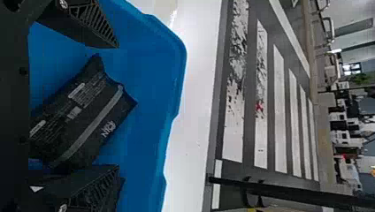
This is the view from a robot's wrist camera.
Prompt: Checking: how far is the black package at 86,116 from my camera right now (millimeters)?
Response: Approximately 223 mm.

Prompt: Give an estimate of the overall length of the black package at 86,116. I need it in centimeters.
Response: Approximately 12.1 cm.

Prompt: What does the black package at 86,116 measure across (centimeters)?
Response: Approximately 7.6 cm.

